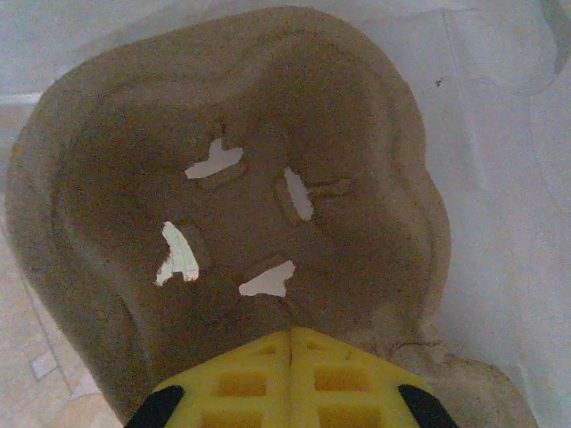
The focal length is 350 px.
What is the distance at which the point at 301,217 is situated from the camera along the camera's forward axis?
11.5cm

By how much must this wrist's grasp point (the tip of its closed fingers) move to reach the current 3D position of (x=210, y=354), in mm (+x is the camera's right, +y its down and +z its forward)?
(-23, 5, 7)

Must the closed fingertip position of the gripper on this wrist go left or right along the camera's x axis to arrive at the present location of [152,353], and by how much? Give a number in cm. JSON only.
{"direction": "left", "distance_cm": 3.4}

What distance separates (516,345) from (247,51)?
5.85 inches

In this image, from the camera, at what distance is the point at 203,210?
109 millimetres

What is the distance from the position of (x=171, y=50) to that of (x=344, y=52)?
0.041 meters

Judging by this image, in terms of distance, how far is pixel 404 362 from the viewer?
10.5 cm

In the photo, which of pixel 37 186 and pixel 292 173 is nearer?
pixel 37 186

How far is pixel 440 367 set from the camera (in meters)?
0.110

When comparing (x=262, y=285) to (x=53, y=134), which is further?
(x=262, y=285)

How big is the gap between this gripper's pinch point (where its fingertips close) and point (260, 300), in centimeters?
2.4

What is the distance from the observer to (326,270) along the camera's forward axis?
115 millimetres

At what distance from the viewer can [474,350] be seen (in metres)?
0.142

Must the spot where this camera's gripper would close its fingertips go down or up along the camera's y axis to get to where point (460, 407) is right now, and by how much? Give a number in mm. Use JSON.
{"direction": "down", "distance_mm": 25}

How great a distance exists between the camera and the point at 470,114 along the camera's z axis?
11.9 cm

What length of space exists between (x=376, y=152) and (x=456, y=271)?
0.069 metres

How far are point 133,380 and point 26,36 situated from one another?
14.0 centimetres

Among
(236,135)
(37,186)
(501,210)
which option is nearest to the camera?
(37,186)

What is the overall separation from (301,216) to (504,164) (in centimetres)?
7.5

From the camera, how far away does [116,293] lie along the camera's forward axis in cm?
7.8

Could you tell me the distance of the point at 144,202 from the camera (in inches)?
3.84

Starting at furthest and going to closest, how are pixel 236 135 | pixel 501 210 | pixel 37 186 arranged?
pixel 501 210 > pixel 236 135 > pixel 37 186

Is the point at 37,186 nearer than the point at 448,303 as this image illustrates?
Yes

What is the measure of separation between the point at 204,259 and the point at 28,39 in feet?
0.380

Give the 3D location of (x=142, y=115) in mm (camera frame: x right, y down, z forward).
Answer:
(-34, -23, 81)

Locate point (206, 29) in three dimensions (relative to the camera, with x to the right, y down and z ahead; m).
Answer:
(-0.018, -0.043, 0.080)

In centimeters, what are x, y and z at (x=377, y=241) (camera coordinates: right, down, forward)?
(2.7, 0.8, 10.4)
